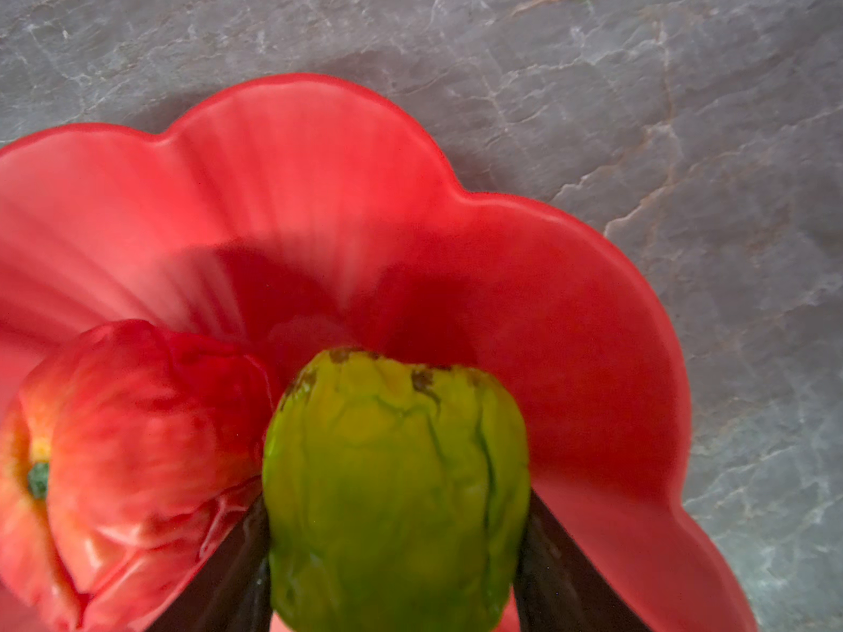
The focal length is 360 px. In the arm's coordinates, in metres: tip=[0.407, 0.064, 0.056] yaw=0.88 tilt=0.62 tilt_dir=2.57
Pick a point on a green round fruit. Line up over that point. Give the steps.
Green round fruit: pixel (396, 478)
Where the gripper would land: (385, 508)
Offset right in the image ≈ 0.005 m
Offset up in the image ≈ 0.014 m
Image right, in the arm's axes = (cos(yaw), sin(yaw)) = (cos(0.88), sin(0.88)) = (0.637, 0.771)
Image up, in the arm's axes = (-sin(yaw), cos(yaw)) = (-0.771, 0.637)
Move = offset right * image right + offset up * image up = 0.005 * (0.637, 0.771) + 0.014 * (-0.771, 0.637) = (-0.008, 0.013) m
Target = tip + move = (0.407, 0.064) + (-0.008, 0.013) = (0.399, 0.077) m
Length of the move = sqrt((-0.008)^2 + 0.013^2) = 0.015 m
Lined up before the move (within 0.02 m)? 0.015 < 0.02, so yes
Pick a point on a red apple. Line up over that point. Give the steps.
Red apple: pixel (121, 462)
Where the gripper would land: (385, 508)
Offset right in the image ≈ -0.053 m
Offset up in the image ≈ 0.017 m
Image right, in the arm's axes = (cos(yaw), sin(yaw)) = (cos(0.88), sin(0.88)) = (0.637, 0.771)
Image up, in the arm's axes = (-sin(yaw), cos(yaw)) = (-0.771, 0.637)
Move = offset right * image right + offset up * image up = -0.053 * (0.637, 0.771) + 0.017 * (-0.771, 0.637) = (-0.047, -0.030) m
Target = tip + move = (0.407, 0.064) + (-0.047, -0.030) = (0.360, 0.034) m
Length of the move = sqrt((-0.047)^2 + (-0.030)^2) = 0.056 m
Lined up before the move (within 0.02 m)? 0.056 >= 0.02, so no
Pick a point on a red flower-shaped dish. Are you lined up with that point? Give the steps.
Red flower-shaped dish: pixel (298, 174)
Where the gripper would land: (385, 508)
Offset right in the image ≈ -0.028 m
Offset up in the image ≈ 0.091 m
Image right, in the arm's axes = (cos(yaw), sin(yaw)) = (cos(0.88), sin(0.88)) = (0.637, 0.771)
Image up, in the arm's axes = (-sin(yaw), cos(yaw)) = (-0.771, 0.637)
Move = offset right * image right + offset up * image up = -0.028 * (0.637, 0.771) + 0.091 * (-0.771, 0.637) = (-0.088, 0.036) m
Target = tip + move = (0.407, 0.064) + (-0.088, 0.036) = (0.319, 0.100) m
Length of the move = sqrt((-0.088)^2 + 0.036^2) = 0.095 m
Lined up (within 0.02 m)? 0.095 >= 0.02, so no
